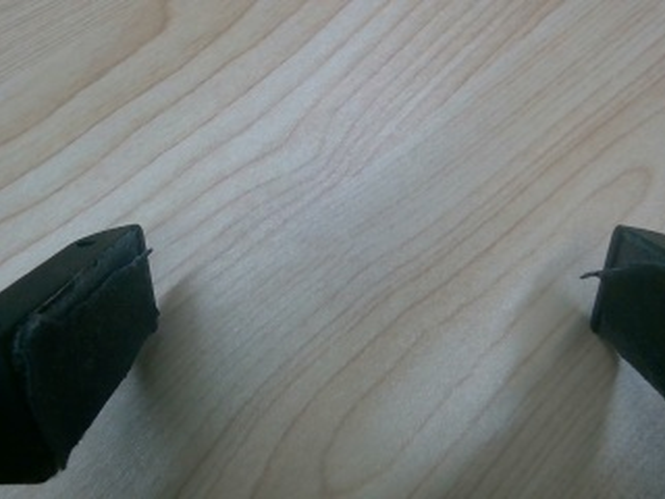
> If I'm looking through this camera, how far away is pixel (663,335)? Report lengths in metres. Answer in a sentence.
I'd say 0.069 m.
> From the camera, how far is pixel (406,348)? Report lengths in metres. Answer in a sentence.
It's 0.092 m away.
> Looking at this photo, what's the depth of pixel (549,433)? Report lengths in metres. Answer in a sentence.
It's roughly 0.086 m from the lens.
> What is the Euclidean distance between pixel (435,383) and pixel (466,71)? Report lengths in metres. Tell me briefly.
Estimated: 0.084 m.
